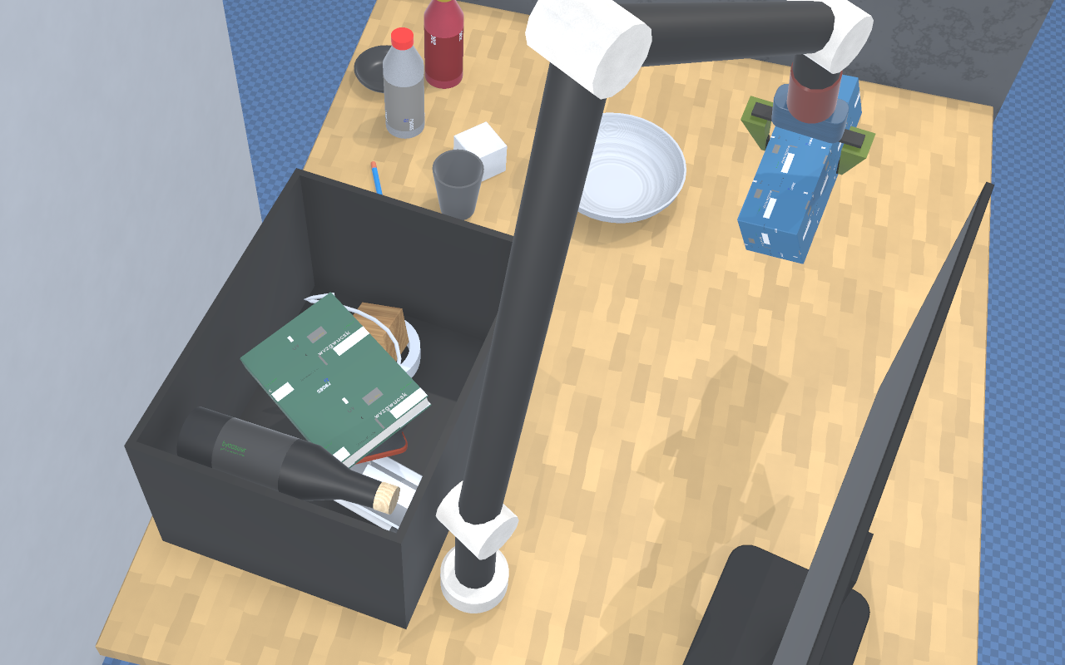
In this image, the depth of the cup @ (458,182) is roughly 6 feet.
Along the camera's viewing axis, the bowl @ (631,170) is 6 feet out.
In this photo, of the box @ (794,187) and point (463,356), the more distant one is point (463,356).
In the real scene, the bottle @ (278,461) and the cup @ (458,182) are separated by 2 feet, point to point.
In the comparison between point (265,193) and the bottle @ (278,461), the closer to the camera is the bottle @ (278,461).
Between point (277,72) and point (938,135), the nearer to the camera turns out to be point (938,135).
Seen from the camera, of point (460,448) and point (302,301) the further one is point (302,301).
Looking through the camera, point (220,396) is about 5 feet away.
